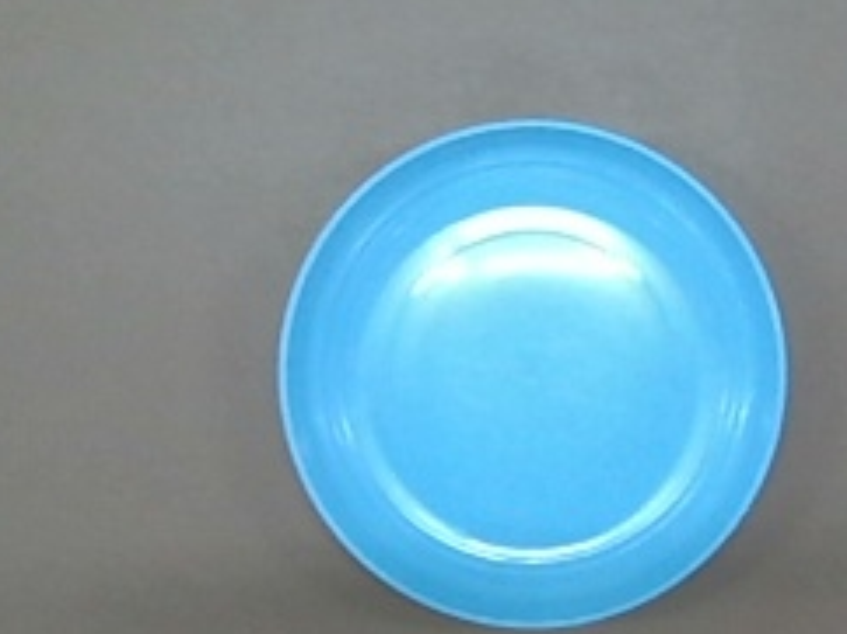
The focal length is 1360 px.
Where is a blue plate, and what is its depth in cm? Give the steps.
Position in the image: (533, 345)
Opposite edges: (281, 374), (785, 374)
Apparent size = 785 - 281 = 504 px
Actual size ≈ 19.7 cm
Distance from the camera = focal length * actual size / apparent size = 1360 * 19.7 / 504 = 53.2 cm
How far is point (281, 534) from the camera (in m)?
0.560
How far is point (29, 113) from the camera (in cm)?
53.2
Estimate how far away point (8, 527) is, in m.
0.557
